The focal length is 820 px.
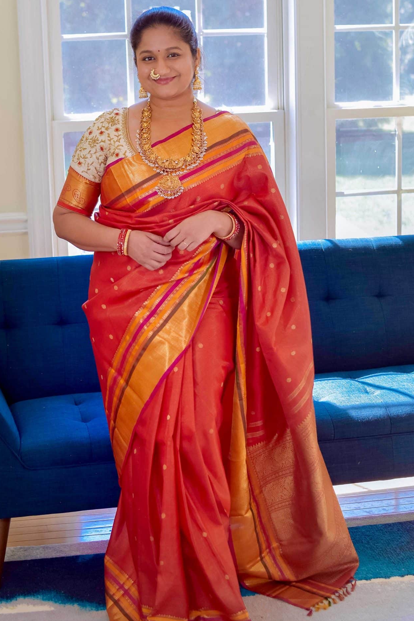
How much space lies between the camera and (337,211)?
3.55 meters

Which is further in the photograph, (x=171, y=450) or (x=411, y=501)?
(x=411, y=501)

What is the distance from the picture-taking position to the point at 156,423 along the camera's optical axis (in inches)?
82.2

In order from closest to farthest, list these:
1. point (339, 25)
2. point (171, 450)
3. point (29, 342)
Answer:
point (171, 450)
point (29, 342)
point (339, 25)

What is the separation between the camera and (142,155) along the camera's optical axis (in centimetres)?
220

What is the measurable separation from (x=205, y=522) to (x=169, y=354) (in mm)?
436

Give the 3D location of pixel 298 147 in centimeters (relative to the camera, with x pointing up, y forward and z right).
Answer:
(67, 338, 37)

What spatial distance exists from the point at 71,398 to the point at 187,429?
80cm

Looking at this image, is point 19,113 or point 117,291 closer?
point 117,291

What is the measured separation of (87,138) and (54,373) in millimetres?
938

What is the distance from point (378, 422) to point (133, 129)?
114 cm

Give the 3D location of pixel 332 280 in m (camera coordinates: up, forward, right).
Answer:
(0.11, 3.07, 0.47)

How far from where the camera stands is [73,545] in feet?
8.72

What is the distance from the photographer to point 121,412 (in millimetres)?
2171

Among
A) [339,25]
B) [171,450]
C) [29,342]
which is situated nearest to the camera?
[171,450]

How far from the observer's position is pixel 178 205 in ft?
7.19

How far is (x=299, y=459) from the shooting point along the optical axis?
7.41ft

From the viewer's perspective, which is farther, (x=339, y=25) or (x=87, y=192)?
(x=339, y=25)

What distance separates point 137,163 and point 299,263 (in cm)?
53

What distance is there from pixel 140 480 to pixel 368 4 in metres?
2.35

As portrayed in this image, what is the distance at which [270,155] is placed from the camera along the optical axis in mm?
3486

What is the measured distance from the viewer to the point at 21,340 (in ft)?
9.37

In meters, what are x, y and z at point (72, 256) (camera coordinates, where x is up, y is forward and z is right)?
(0.20, 3.00, -0.49)
